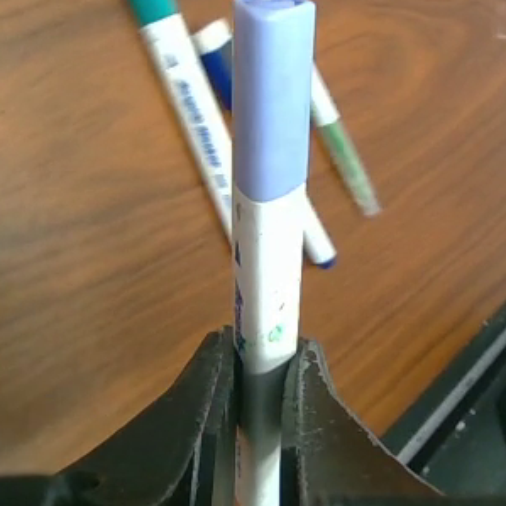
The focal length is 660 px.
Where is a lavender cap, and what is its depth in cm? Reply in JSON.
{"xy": [273, 19], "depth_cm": 9.5}
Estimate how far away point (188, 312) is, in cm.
23.5
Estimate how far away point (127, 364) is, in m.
0.215
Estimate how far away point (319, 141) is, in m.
0.290
